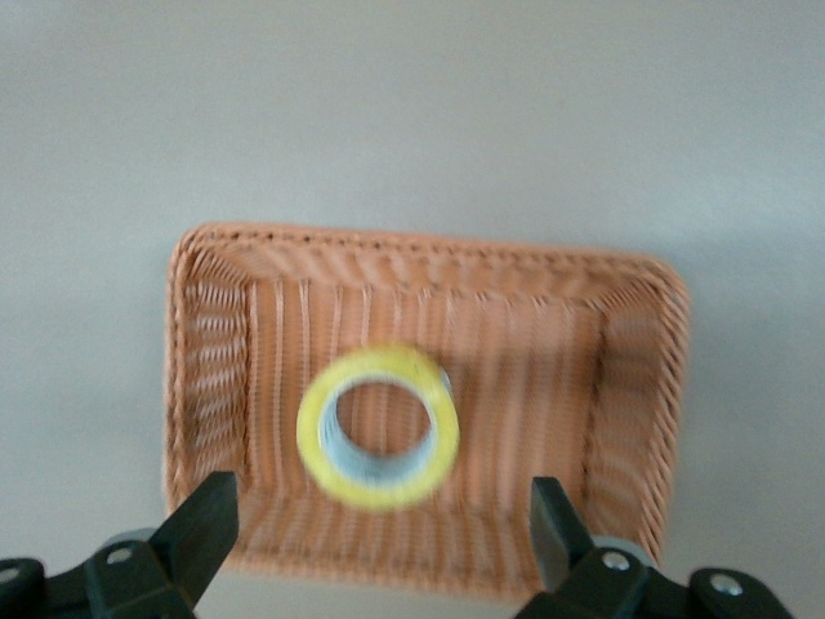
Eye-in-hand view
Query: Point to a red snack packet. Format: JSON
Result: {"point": null}
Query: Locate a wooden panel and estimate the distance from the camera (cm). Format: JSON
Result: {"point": null, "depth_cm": null}
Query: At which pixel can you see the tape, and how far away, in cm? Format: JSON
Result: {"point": [374, 486], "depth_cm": 35}
